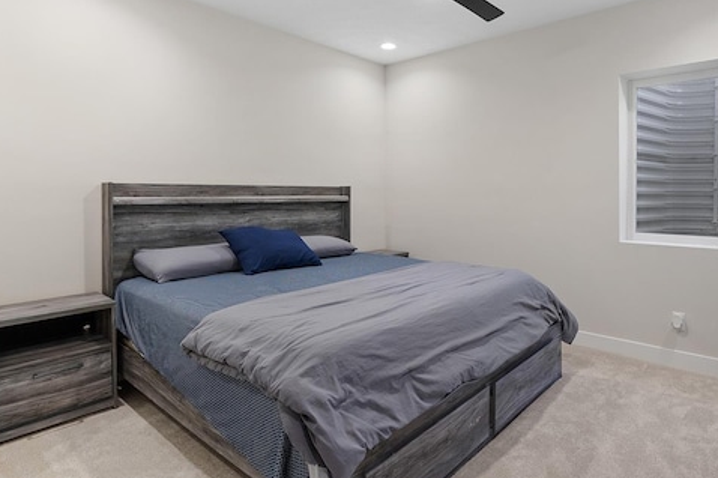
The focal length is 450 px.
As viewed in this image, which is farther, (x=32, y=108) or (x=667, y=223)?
(x=667, y=223)

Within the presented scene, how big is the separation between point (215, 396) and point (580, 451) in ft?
5.59

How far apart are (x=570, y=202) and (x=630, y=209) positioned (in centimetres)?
45

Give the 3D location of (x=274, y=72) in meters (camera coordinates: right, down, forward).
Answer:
(-0.72, -1.44, 3.93)

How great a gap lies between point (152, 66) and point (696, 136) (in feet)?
13.1

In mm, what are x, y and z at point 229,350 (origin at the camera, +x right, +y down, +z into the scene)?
(-483, 419, 1783)

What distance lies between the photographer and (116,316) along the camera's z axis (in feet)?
9.38

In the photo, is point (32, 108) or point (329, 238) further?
point (329, 238)

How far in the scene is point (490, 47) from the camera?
156 inches

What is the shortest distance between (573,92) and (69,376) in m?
3.88

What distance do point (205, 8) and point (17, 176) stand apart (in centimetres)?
174

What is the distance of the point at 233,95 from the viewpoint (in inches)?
146

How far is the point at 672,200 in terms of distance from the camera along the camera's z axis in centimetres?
331

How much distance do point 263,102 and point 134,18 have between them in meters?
1.07

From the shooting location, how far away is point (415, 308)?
6.71 ft

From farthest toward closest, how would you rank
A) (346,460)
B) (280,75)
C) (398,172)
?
(398,172) → (280,75) → (346,460)

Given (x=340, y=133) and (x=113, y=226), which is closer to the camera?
(x=113, y=226)

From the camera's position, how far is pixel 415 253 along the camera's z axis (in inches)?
186

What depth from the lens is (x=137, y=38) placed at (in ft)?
10.5

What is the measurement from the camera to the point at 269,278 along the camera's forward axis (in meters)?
2.94

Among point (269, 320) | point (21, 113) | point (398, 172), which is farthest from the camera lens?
point (398, 172)

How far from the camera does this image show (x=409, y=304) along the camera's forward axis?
83.6 inches

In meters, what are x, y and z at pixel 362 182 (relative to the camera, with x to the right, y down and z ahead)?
(0.05, -0.60, 4.73)
